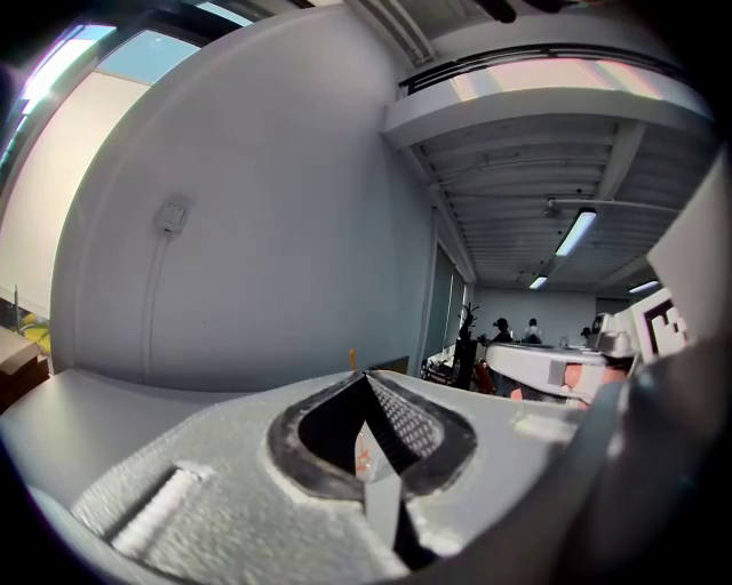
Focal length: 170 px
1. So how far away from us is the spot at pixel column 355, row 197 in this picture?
89.6 centimetres
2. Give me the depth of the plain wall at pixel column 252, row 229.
53.1 centimetres
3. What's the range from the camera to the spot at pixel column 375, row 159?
100.4 centimetres
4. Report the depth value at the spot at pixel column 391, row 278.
122.2 centimetres
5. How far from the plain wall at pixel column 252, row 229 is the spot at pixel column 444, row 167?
184.3 centimetres
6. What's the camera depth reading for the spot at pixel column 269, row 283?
59.7 centimetres
